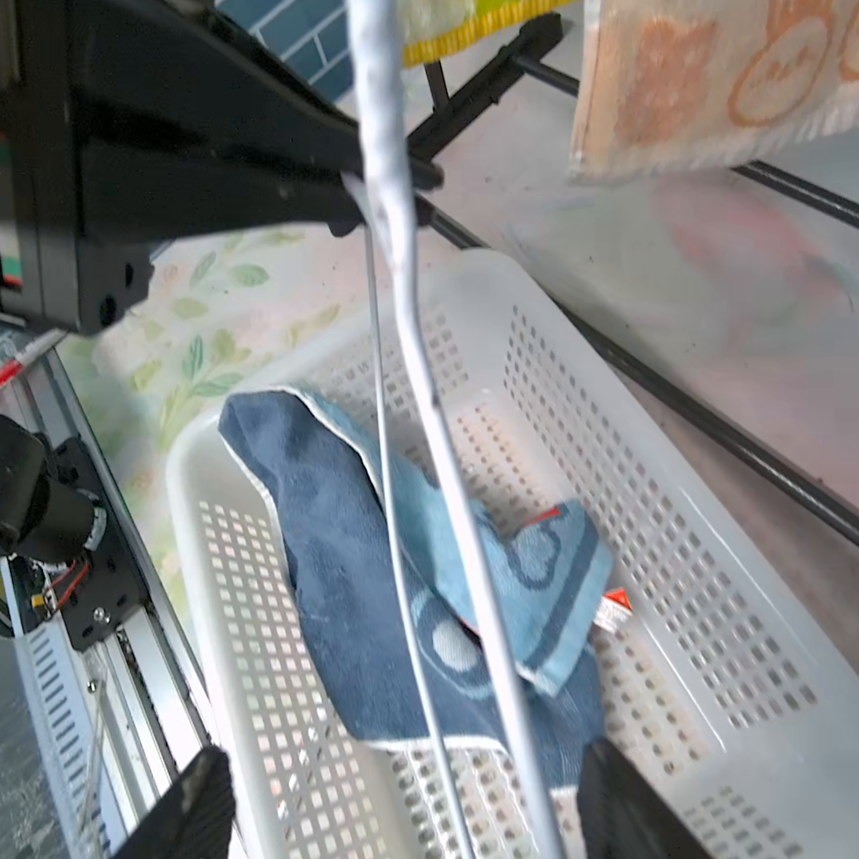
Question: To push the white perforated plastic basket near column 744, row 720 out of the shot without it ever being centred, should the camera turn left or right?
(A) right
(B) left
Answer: (B)

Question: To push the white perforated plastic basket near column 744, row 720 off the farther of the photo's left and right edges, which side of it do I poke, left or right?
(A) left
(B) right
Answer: (B)

